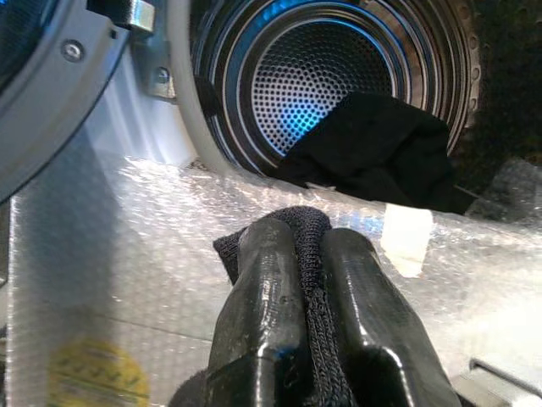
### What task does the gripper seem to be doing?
Loading or unloading laundry

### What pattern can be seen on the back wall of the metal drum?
It is covered in many small round holes.

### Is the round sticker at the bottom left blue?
No, it's yellow

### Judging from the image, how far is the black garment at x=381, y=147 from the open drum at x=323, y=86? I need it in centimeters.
50.1

